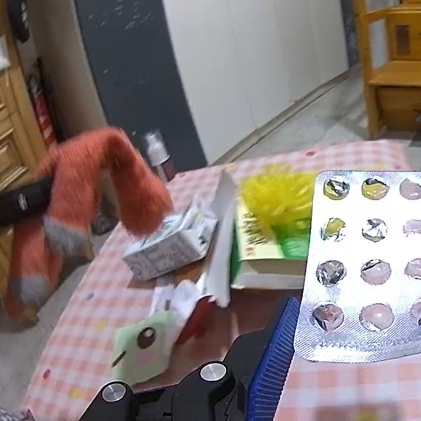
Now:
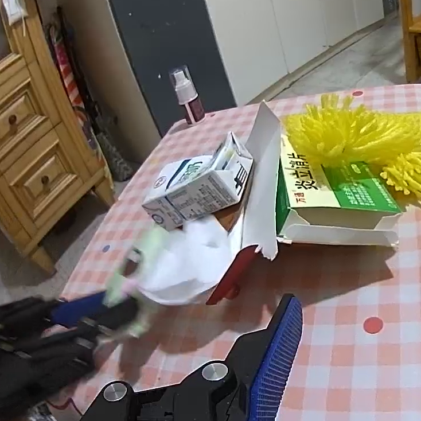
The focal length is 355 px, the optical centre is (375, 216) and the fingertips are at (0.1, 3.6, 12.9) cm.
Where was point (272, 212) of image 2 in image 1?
[227, 265]
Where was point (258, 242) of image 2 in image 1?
[214, 292]
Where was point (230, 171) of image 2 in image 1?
[196, 231]
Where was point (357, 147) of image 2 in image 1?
[298, 207]
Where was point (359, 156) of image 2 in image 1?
[301, 214]
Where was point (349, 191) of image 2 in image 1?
[292, 245]
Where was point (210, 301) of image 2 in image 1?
[179, 340]
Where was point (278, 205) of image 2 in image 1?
[232, 259]
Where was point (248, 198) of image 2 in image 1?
[212, 253]
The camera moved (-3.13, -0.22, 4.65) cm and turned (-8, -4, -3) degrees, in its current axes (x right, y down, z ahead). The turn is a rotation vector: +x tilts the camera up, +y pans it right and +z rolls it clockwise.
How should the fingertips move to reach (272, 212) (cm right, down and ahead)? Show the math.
Same point in image 1: (227, 265)
Lens distortion: too large to triangulate
Depth by eye ≈ 22.7 cm
Right of the camera ≈ -6.8 cm
Down from the camera ≈ -0.3 cm
Offset = (right, down, depth) - fingertips = (-6.8, -0.3, 22.7) - (0.1, 3.6, 12.9) = (-6.9, -3.9, 9.8) cm
Between the fingers? no
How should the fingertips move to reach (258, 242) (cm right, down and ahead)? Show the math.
Same point in image 1: (214, 292)
Lens distortion: too large to triangulate
Depth by eye ≈ 21.7 cm
Right of the camera ≈ -7.5 cm
Down from the camera ≈ 1.6 cm
Offset = (right, down, depth) - fingertips = (-7.5, 1.6, 21.7) - (0.1, 3.6, 12.9) = (-7.6, -2.0, 8.8) cm
Between the fingers? no
